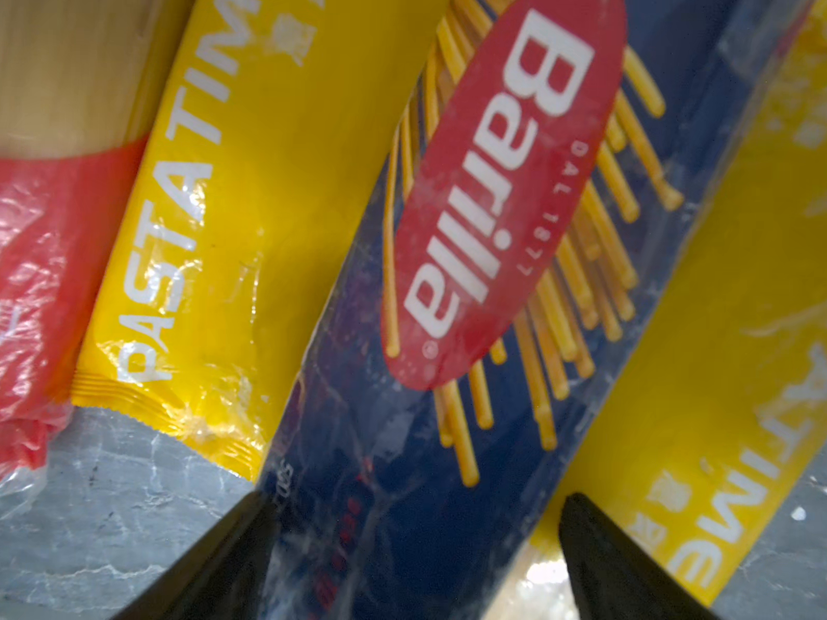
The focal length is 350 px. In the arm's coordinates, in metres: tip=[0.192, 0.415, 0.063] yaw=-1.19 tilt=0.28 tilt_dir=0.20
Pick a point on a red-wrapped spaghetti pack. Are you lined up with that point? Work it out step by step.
Red-wrapped spaghetti pack: at (53, 68)
Going straight down, the gripper lands at: (414, 507)
Error right in the picture ≈ -0.090 m
Error up in the picture ≈ 0.107 m
Picture right, in the arm's axes = (cos(yaw), sin(yaw)) = (cos(-1.19), sin(-1.19)) = (0.372, -0.928)
Picture up, in the arm's axes = (-sin(yaw), cos(yaw)) = (0.928, 0.372)
Move = error right · picture right + error up · picture up = -0.090 · (0.372, -0.928) + 0.107 · (0.928, 0.372) = (0.066, 0.123) m
Target = tip + move = (0.192, 0.415) + (0.066, 0.123) = (0.258, 0.538) m
Distance to move = √(0.066² + 0.123²) = 0.140 m
Lined up (within 0.02 m)? 0.140 ≥ 0.02, so no
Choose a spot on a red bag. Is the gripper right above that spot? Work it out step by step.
Red bag: at (29, 215)
Going straight down, the gripper lands at: (414, 507)
Error right in the picture ≈ -0.101 m
Error up in the picture ≈ 0.073 m
Picture right, in the arm's axes = (cos(yaw), sin(yaw)) = (cos(-1.19), sin(-1.19)) = (0.372, -0.928)
Picture up, in the arm's axes = (-sin(yaw), cos(yaw)) = (0.928, 0.372)
Move = error right · picture right + error up · picture up = -0.101 · (0.372, -0.928) + 0.073 · (0.928, 0.372) = (0.030, 0.121) m
Target = tip + move = (0.192, 0.415) + (0.030, 0.121) = (0.222, 0.536) m
Distance to move = √(0.030² + 0.121²) = 0.125 m
Lined up (within 0.02 m)? 0.125 ≥ 0.02, so no
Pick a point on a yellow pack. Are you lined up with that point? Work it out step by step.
Yellow pack: at (292, 79)
Going straight down, the gripper lands at: (414, 507)
Error right in the picture ≈ -0.030 m
Error up in the picture ≈ 0.103 m
Picture right, in the arm's axes = (cos(yaw), sin(yaw)) = (cos(-1.19), sin(-1.19)) = (0.372, -0.928)
Picture up, in the arm's axes = (-sin(yaw), cos(yaw)) = (0.928, 0.372)
Move = error right · picture right + error up · picture up = -0.030 · (0.372, -0.928) + 0.103 · (0.928, 0.372) = (0.084, 0.066) m
Target = tip + move = (0.192, 0.415) + (0.084, 0.066) = (0.276, 0.481) m
Distance to move = √(0.084² + 0.066²) = 0.107 m
Lined up (within 0.02 m)? 0.107 ≥ 0.02, so no
